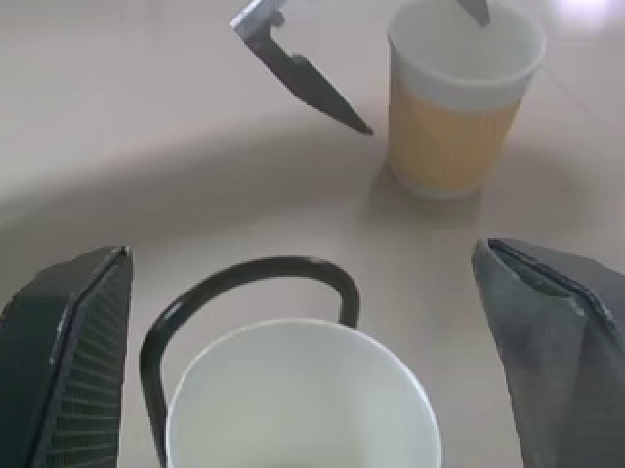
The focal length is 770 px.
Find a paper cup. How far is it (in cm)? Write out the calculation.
Location: (432, 145)
Opposite edges: (391, 98), (522, 98)
Span in the image = 522 - 391 = 131 px
True span ~ 6.0 cm
Distance from the camera = focal length * true span / span in the image = 770 * 6.0 / 131 = 35.3 cm
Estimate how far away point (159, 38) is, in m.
0.509
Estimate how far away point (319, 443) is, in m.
0.266
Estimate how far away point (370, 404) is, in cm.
23.5
